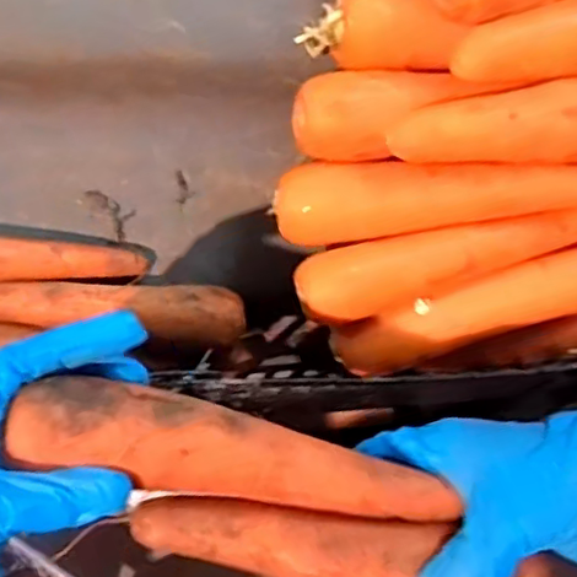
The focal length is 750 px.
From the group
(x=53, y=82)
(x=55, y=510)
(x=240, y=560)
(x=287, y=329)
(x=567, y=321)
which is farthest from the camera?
(x=287, y=329)

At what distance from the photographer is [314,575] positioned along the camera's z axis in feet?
1.122

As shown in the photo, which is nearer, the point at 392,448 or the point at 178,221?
the point at 392,448

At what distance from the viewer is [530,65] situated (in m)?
0.449

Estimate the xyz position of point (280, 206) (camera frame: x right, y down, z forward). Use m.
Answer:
(-0.007, -0.051, 0.478)

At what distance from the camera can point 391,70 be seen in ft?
1.555

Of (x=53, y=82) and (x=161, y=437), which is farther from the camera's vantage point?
(x=53, y=82)

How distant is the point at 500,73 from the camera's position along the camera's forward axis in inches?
17.72

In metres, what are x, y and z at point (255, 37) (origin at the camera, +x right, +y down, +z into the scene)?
(-0.023, -0.166, 0.501)

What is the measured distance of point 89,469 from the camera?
0.304 metres

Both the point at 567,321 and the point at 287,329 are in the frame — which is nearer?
the point at 567,321

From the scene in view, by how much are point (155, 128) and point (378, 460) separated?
0.945 ft

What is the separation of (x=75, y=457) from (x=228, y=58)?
301mm

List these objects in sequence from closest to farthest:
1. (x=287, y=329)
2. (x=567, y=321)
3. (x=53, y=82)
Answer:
(x=53, y=82) < (x=567, y=321) < (x=287, y=329)

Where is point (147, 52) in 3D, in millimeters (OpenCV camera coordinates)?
(-91, -152, 476)

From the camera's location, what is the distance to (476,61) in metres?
0.449

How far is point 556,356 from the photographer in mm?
527

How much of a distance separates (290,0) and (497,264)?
0.217 m

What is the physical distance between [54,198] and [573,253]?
0.342 m

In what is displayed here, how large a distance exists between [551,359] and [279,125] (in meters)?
0.240

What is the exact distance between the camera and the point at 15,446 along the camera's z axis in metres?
0.304

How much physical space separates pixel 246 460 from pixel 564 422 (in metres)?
0.147

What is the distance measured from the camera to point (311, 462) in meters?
0.338
